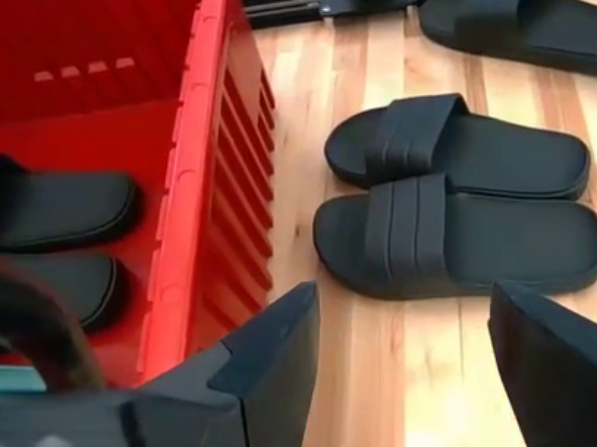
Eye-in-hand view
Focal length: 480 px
Quick check: how far is the spot at pixel <531, 126> from the spot at pixel <304, 414>? Measure in cm.
Answer: Looks like 40.7 centimeters.
The spot at pixel <304, 414> or the spot at pixel <392, 34>: which one is farther away from the camera?
Answer: The farther one is the spot at pixel <392, 34>.
Is the spot at pixel <298, 60> in front of the spot at pixel <531, 126>, as seen from the camera? Return a boolean.
Answer: False
From where this photo was taken, how far away is the spot at pixel <141, 95>? Measure in cm.
Answer: I'd estimate 58.8 centimeters.
The spot at pixel <327, 115> closer than 80 centimeters to the lens? Return a boolean.
Answer: True
For this image, determine the depth of the spot at pixel <3, 63>. Measure in cm.
Answer: That's 55.5 centimeters.
Tell me the distance between the spot at pixel <141, 95> and the spot at pixel <3, 63>. Measure in cm.
Answer: 13.8 centimeters
